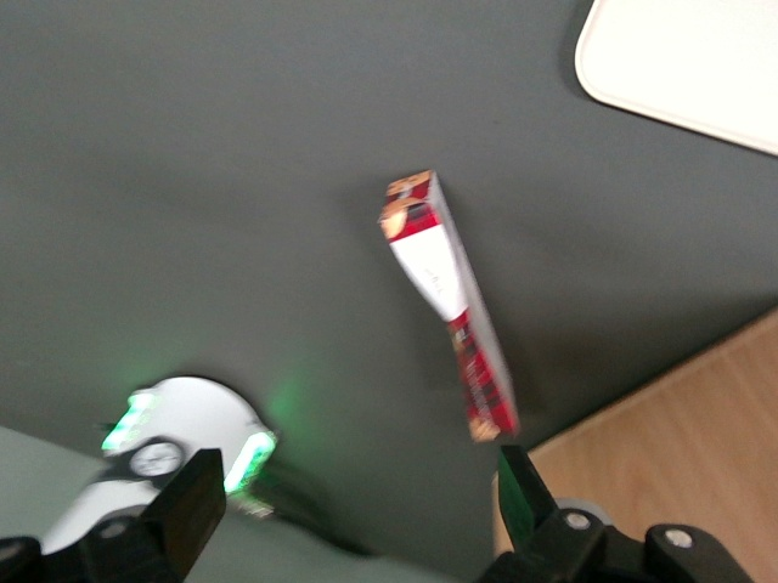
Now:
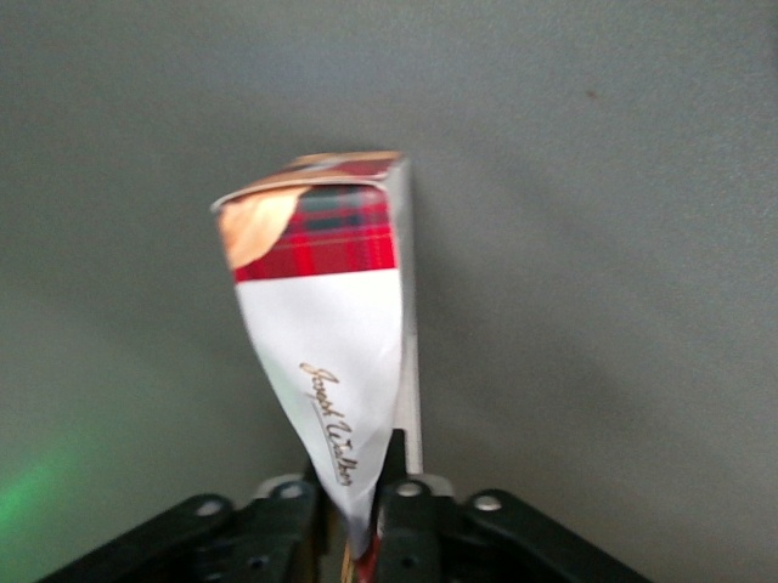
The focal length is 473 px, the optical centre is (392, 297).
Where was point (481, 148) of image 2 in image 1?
[457, 157]
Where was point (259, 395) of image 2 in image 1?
[394, 297]
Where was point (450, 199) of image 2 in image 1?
[451, 182]
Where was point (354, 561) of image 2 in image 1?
[453, 326]
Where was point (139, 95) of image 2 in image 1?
[305, 182]
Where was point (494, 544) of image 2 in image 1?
on the gripper
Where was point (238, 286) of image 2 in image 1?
[391, 243]
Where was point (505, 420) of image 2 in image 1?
[511, 272]
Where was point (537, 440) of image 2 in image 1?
[529, 276]
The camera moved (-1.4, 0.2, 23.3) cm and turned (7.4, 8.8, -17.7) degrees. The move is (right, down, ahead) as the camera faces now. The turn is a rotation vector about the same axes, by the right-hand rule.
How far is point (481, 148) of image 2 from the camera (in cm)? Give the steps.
Same point in image 1: (457, 157)
Lens distortion: small
Without the rotation = (457, 157) rotated by (-7.4, -8.8, 17.7) degrees = (413, 236)
Disparity in y = 236 - 148 = 88 px
Pixels from centre = 236 - 297 = -61 px
Depth = (focal length * move down - pixels from centre * move ahead) / disparity = (473 * 0.2 - (-61) * 23.3) / 88 = (94.6 - (-1421.3)) / 88 = 1515.9 / 88 = 17.2 cm
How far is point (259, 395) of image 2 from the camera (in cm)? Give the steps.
Same point in image 1: (394, 297)
Lens distortion: small
Without the rotation = (394, 297) rotated by (-7.4, -8.8, 17.7) degrees = (312, 347)
Disparity in x = 312 - 259 = 53 px
Pixels from centre = 312 - 392 = -80 px
Depth = (focal length * move right - pixels from centre * move ahead) / disparity = (473 * (-1.4) - (-80) * 23.3) / 53 = (-662.2 - (-1864)) / 53 = 1201.8 / 53 = 22.7 cm
